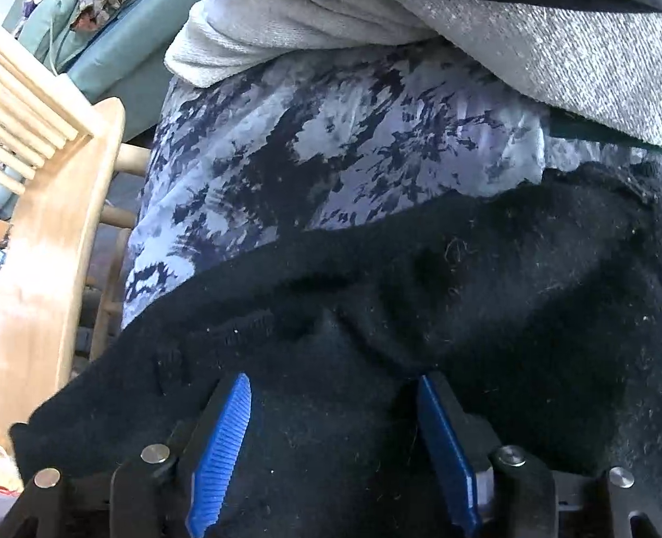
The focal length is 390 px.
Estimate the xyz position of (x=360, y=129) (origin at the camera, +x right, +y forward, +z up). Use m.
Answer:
(0.016, 0.205, 0.077)

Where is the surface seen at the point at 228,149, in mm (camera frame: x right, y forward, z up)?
(-72, 258, 84)

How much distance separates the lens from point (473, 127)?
167mm

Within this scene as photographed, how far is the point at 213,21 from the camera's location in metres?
0.225

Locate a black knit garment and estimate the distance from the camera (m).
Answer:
(488, 295), 0.097 m

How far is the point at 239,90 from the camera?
0.897 ft

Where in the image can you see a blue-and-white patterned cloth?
[332,139]

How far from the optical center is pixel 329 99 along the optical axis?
0.226 meters

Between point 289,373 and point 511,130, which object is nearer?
point 289,373

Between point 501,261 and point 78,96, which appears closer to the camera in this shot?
point 501,261

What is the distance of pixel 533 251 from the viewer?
0.095 m

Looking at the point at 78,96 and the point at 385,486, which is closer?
the point at 385,486

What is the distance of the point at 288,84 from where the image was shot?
0.814 feet

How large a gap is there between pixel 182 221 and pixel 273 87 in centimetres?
11.6

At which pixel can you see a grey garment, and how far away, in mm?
[566, 50], 112 mm

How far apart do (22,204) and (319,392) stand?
585 mm

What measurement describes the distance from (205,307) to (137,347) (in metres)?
0.029

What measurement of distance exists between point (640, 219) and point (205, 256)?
0.225 meters

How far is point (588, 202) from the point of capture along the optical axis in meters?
0.097

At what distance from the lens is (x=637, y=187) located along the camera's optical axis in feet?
0.304
